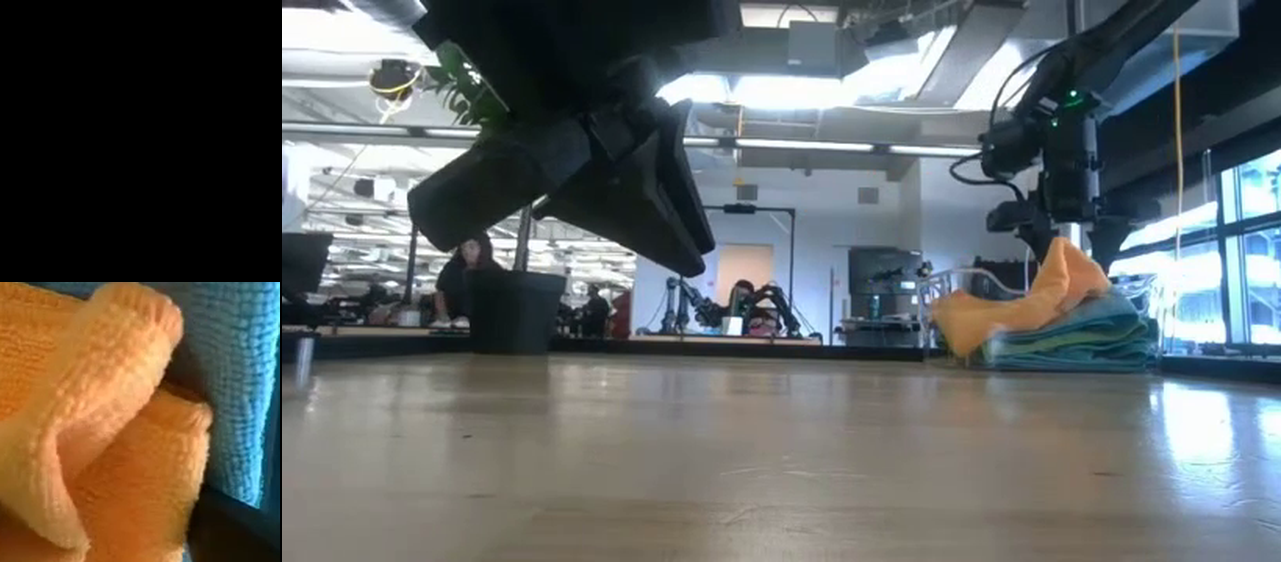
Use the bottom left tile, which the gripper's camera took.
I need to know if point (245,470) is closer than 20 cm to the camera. yep
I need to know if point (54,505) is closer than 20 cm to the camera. yep
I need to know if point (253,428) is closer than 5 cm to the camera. nope
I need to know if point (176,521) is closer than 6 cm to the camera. nope
